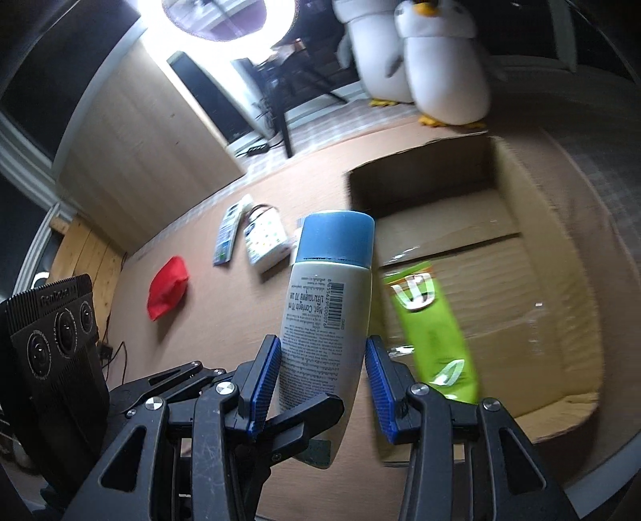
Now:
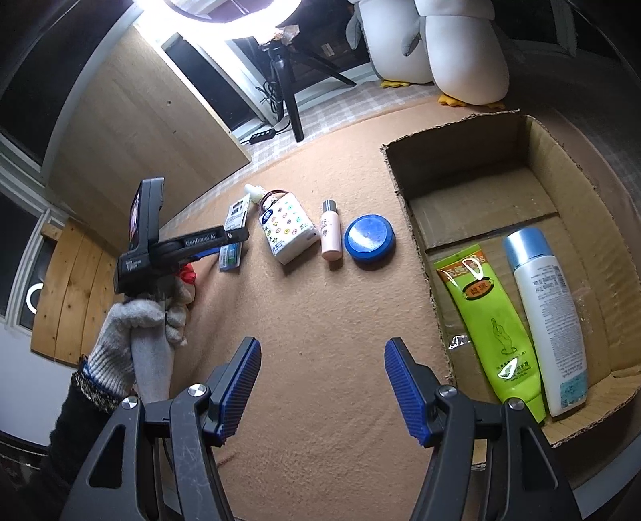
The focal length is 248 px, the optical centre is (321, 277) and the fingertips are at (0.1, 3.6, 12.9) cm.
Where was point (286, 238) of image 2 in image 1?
[262, 251]
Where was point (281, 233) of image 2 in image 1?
[259, 246]
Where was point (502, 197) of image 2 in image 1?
[463, 218]
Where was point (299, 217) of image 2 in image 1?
[276, 232]
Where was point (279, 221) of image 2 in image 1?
[259, 234]
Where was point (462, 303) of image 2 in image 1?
[403, 316]
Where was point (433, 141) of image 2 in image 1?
[397, 165]
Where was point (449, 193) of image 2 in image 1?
[412, 214]
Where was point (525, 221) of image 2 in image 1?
[483, 241]
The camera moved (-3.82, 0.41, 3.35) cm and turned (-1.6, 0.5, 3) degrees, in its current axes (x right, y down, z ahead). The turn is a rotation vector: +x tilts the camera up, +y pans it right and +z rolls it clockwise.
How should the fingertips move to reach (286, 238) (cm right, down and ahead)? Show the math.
Match in image 1: (262, 251)
Lens distortion: small
With the camera's turn undone = (262, 251) rotated by (1.6, -0.5, -3) degrees = (258, 247)
Shift in x = 258 - 286 = -28 px
Pixels from centre = 258 - 321 = -63 px
Depth = (focal length * move right - pixels from centre * move ahead) / shift = (248 * (-3.82) - (-63) * 3.35) / (-28) = (-947.36 - (-211.05)) / (-28) = -736.31 / (-28) = 26.3 cm
Right of the camera = (x - centre x) * depth / focal length = (286 - 321) * 26.3 / 248 = -3.7 cm
Down from the camera = (y - centre y) * depth / focal length = (238 - 277) * 26.3 / 248 = -4.1 cm
Offset = (right, down, depth) - fingertips = (-3.7, -4.1, 26.3) - (0.1, 3.6, 12.9) = (-3.8, -7.7, 13.4) cm
Would the fingertips close on that exact spot? no
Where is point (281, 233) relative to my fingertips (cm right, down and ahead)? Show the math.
Match in image 1: (259, 246)
Lens distortion: too large to triangulate
Estimated depth ~ 27.0 cm
Right of the camera = (x - centre x) * depth / focal length = (281 - 321) * 27.0 / 248 = -4.4 cm
Down from the camera = (y - centre y) * depth / focal length = (233 - 277) * 27.0 / 248 = -4.8 cm
Offset = (right, down, depth) - fingertips = (-4.4, -4.8, 27.0) - (0.1, 3.6, 12.9) = (-4.5, -8.4, 14.1) cm
Would the fingertips close on that exact spot? no
